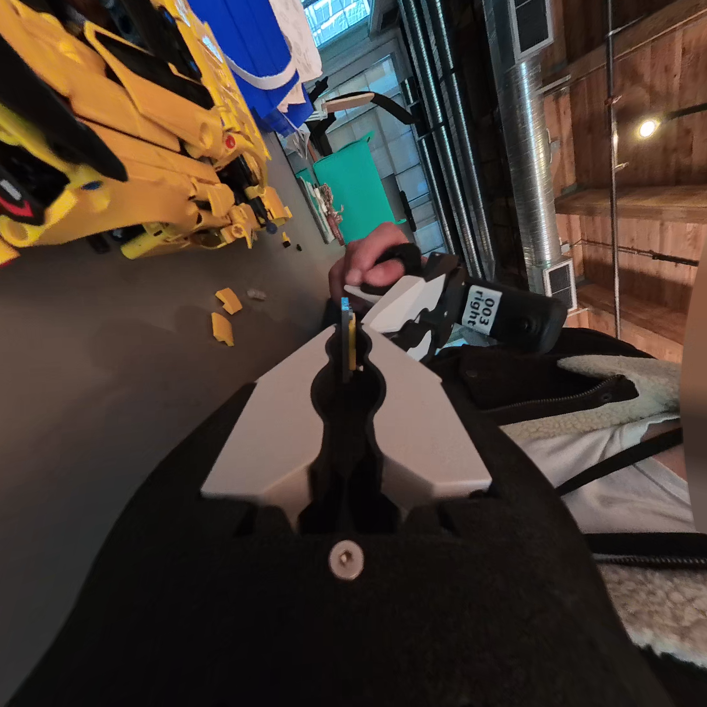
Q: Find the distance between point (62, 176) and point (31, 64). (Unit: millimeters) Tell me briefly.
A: Close to 21 millimeters.
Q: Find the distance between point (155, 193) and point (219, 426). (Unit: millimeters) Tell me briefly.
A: Close to 81 millimeters.
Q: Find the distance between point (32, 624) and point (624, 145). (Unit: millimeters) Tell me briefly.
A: Close to 4450 millimeters.
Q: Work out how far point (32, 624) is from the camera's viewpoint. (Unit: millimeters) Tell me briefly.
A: Its depth is about 69 millimeters.
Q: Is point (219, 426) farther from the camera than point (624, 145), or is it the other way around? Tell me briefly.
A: Point (624, 145), I'd say.
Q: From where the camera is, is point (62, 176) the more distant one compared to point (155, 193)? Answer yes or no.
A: No.
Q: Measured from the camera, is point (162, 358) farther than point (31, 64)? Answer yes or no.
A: Yes.
